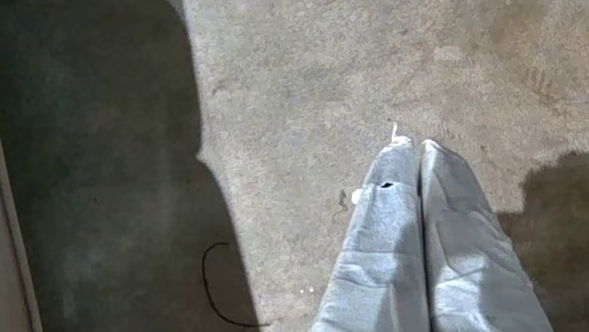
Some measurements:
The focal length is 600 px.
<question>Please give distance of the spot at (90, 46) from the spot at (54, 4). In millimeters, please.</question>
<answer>About 54mm, straight-line.</answer>
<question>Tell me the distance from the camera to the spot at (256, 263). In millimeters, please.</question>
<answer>588mm or so.</answer>
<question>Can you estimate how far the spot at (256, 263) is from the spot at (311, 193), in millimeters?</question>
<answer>Roughly 86mm.</answer>
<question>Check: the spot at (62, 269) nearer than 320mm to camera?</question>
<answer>No.</answer>
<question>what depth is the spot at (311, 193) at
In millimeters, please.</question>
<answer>The depth is 586mm.</answer>
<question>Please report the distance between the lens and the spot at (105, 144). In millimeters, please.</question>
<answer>It's about 604mm away.</answer>
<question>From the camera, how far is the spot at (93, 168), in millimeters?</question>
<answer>Approximately 604mm.</answer>
